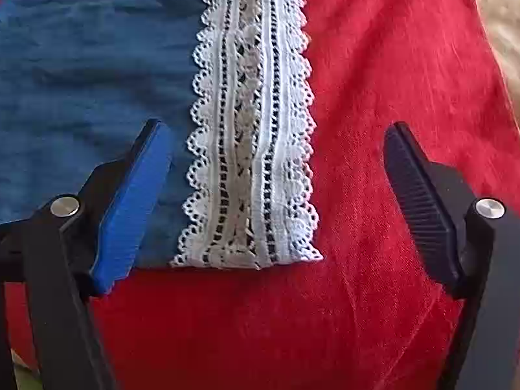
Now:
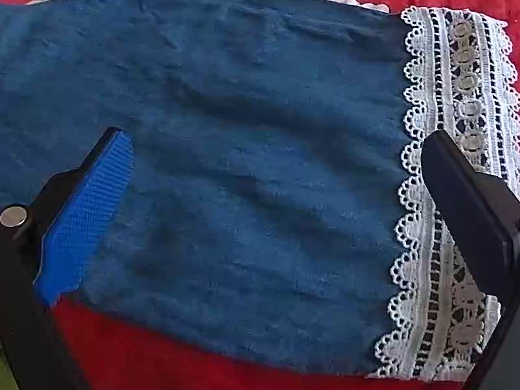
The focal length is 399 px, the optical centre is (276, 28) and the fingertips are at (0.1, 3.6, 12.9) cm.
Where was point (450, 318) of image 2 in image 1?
[237, 210]
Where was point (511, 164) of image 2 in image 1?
[287, 72]
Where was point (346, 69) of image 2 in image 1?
[157, 29]
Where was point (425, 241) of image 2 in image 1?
[212, 148]
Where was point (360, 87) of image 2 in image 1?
[166, 39]
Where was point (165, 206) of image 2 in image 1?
[35, 160]
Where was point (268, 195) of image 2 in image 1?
[96, 135]
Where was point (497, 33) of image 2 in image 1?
out of view
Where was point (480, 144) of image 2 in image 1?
[255, 61]
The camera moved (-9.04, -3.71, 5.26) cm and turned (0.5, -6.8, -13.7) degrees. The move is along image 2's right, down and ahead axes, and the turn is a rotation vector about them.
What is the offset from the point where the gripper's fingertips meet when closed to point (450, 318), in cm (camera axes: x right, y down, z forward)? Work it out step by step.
Same point in image 1: (237, 210)
Lens distortion: too large to triangulate
Depth by eye ≈ 12.0 cm
Right of the camera ≈ 7.2 cm
Down from the camera ≈ 12.0 cm
From the fingertips = (right, down, depth) − fingertips = (7.2, 12.0, 12.0) − (0.1, 3.6, 12.9) = (7.1, 8.4, -0.9) cm
Between the fingers? no
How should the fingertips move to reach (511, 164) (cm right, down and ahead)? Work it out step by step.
Same point in image 1: (287, 72)
Lens distortion: too large to triangulate
Depth by eye ≈ 16.2 cm
Right of the camera ≈ 11.5 cm
Down from the camera ≈ 6.6 cm
From the fingertips = (right, down, depth) − fingertips = (11.5, 6.6, 16.2) − (0.1, 3.6, 12.9) = (11.4, 3.0, 3.3) cm
Between the fingers? no
